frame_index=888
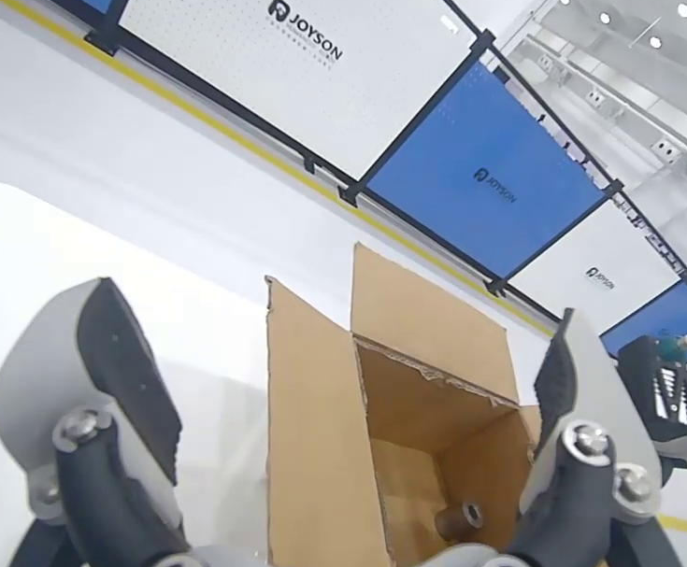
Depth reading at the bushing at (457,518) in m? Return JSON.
{"value_m": 0.55}

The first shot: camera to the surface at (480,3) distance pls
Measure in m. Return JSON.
{"value_m": 5.96}

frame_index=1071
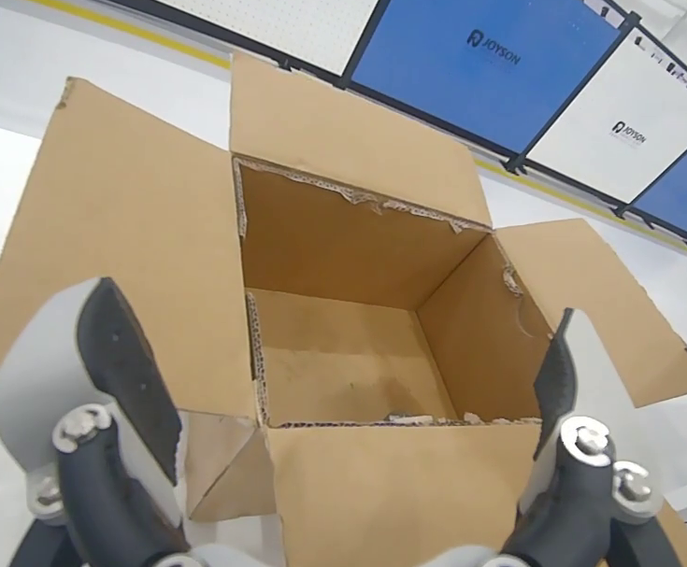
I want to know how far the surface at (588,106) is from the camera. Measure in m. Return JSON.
{"value_m": 2.90}

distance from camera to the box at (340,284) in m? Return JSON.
{"value_m": 0.52}

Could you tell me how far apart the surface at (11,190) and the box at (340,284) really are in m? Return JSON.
{"value_m": 0.35}

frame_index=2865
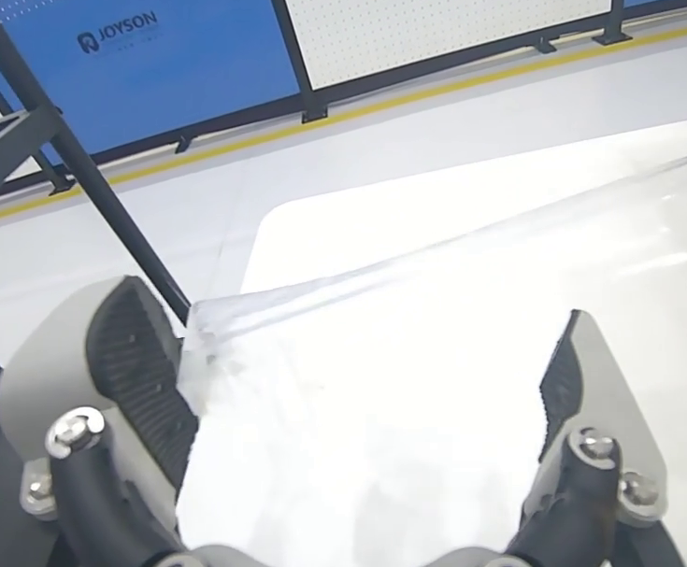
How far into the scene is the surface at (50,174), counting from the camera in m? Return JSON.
{"value_m": 2.29}

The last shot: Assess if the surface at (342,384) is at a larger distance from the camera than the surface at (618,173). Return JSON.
{"value": false}

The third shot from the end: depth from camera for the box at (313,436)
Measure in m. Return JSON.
{"value_m": 0.30}

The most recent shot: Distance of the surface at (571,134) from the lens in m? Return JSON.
{"value_m": 1.54}

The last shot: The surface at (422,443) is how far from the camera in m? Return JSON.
{"value_m": 0.23}

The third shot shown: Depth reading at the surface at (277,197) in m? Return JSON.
{"value_m": 1.74}

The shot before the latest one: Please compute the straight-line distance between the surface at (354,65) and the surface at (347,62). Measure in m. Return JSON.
{"value_m": 0.05}

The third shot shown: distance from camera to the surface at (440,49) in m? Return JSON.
{"value_m": 2.11}

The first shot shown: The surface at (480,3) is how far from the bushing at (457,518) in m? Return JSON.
{"value_m": 6.98}

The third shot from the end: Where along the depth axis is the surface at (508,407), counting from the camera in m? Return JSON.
{"value_m": 0.59}

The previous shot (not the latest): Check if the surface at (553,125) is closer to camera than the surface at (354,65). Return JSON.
{"value": false}

